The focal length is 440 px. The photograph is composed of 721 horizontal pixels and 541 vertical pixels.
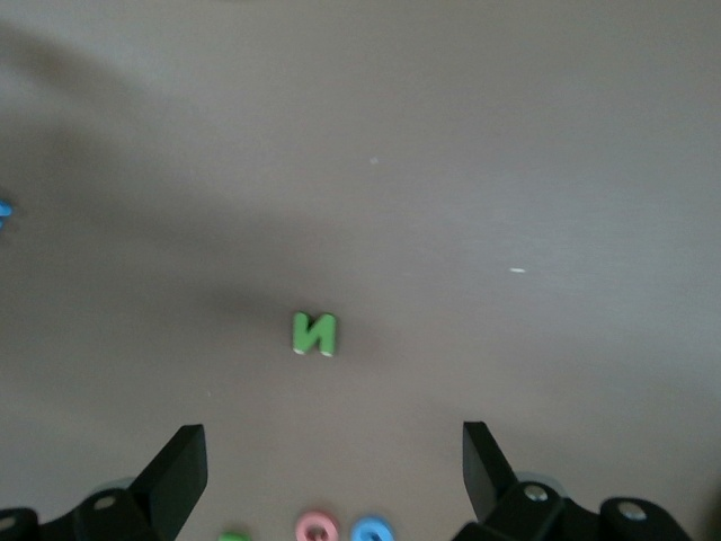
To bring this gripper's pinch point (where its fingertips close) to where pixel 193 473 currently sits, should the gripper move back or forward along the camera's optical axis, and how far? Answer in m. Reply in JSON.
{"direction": "back", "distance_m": 0.027}

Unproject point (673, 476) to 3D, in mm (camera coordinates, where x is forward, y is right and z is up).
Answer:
(337, 242, -159)

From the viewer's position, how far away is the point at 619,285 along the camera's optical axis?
323 millimetres

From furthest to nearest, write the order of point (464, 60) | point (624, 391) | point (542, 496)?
point (624, 391) > point (464, 60) > point (542, 496)

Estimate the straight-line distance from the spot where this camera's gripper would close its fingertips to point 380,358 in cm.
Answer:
17.5

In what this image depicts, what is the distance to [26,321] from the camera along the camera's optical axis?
1.131 feet

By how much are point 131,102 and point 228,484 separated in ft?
1.01

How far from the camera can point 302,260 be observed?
33.1 centimetres

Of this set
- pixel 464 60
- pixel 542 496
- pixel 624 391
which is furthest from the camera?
pixel 624 391

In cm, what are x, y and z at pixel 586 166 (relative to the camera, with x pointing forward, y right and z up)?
(31.5, 16.2, 7.7)

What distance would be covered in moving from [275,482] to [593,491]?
253 millimetres

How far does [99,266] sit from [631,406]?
426 millimetres

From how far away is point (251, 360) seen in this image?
1.118 ft

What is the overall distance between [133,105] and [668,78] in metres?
0.39

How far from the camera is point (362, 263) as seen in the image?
32.9 centimetres

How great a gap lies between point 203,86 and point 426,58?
165 millimetres

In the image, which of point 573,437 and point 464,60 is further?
point 573,437

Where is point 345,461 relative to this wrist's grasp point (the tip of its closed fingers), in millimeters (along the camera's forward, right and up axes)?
(183, -4, -91)

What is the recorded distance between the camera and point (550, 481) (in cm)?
34.0

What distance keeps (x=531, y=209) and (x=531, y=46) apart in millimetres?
115

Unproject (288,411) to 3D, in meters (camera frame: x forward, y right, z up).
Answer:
(0.344, -0.059, -0.110)

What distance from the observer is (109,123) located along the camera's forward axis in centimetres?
32.6

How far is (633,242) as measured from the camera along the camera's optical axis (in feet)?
1.05

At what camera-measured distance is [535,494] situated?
0.10 metres

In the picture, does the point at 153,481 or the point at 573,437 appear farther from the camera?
the point at 573,437

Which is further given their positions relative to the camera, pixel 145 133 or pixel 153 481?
pixel 145 133

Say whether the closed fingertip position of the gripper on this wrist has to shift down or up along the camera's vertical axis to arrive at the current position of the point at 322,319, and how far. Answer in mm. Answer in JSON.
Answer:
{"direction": "up", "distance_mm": 24}
